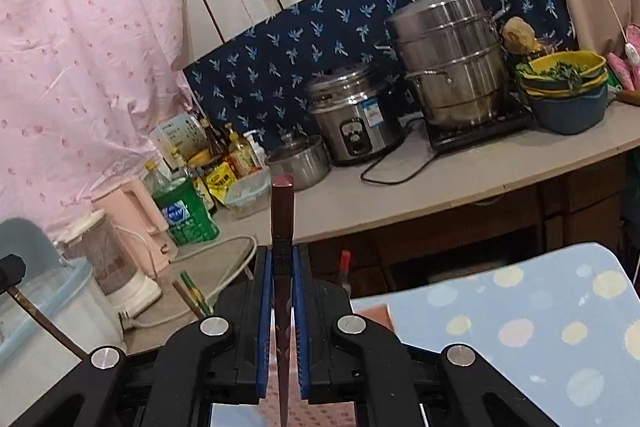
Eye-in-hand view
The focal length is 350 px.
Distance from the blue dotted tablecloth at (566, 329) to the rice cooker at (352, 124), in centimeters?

74.9 centimeters

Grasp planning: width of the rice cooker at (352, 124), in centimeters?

18.9 centimeters

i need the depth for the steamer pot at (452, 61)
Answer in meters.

0.718 meters

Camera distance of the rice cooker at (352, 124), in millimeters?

950 millimeters

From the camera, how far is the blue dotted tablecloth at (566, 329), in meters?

0.286 meters

